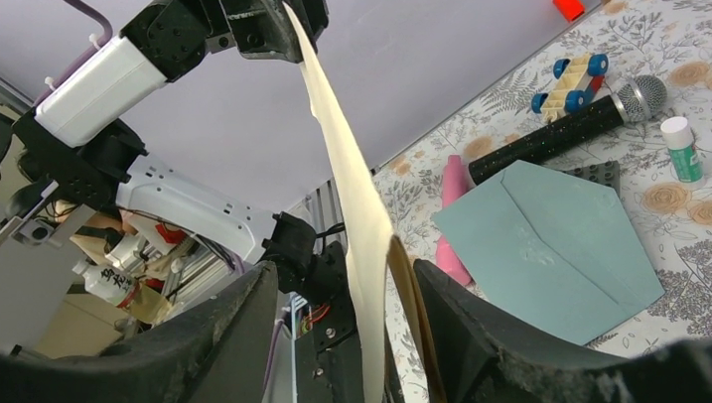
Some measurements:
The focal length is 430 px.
The distance between the camera and the spot at pixel column 277, row 342 comes out to 67.2 cm.
From the viewpoint of this photo, the spot at pixel column 486, row 204 is 51.5 cm away.
Straight-line distance, the spot at pixel column 189, row 281 to the spot at pixel column 486, row 204: 81.8 cm.
The depth of the spot at pixel column 189, row 281 is 106.3 cm.
In this photo, of the spot at pixel column 9, row 137 and the spot at pixel column 185, row 211, the more distant one is the spot at pixel column 9, row 137.
The camera is separated from the spot at pixel column 181, row 351 by 6.9 cm.
